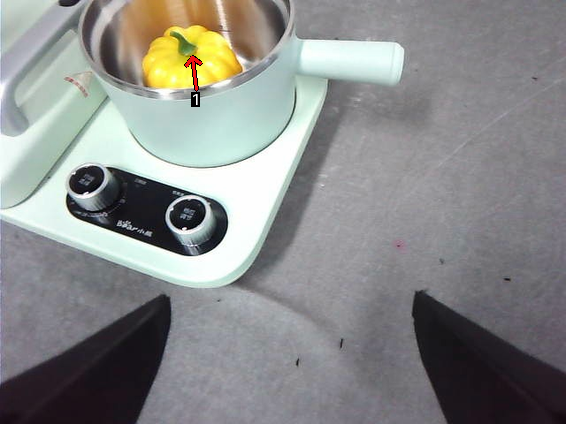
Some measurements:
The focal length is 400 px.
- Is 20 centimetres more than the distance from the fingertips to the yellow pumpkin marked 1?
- No
